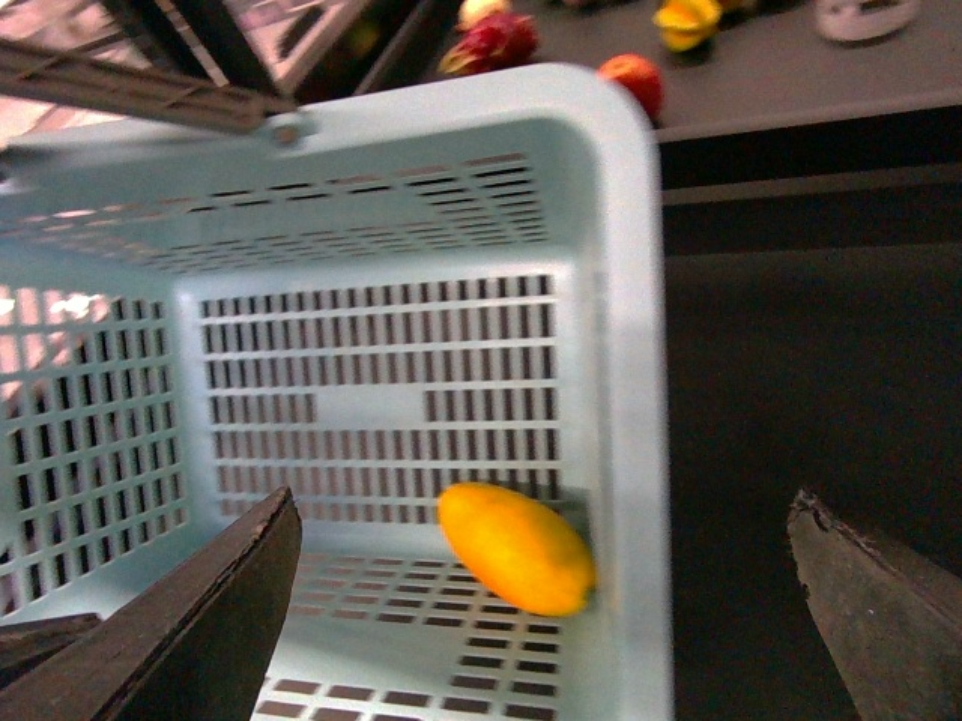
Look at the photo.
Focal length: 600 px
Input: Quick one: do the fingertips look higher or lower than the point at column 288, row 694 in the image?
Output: Higher.
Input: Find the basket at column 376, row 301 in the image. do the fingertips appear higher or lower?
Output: Lower.
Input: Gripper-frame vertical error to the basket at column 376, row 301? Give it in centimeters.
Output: Down: 9.5 centimeters.
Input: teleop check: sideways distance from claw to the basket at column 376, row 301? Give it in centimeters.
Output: Left: 8.0 centimeters.
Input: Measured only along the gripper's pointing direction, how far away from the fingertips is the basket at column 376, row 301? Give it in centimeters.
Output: 29.9 centimeters.
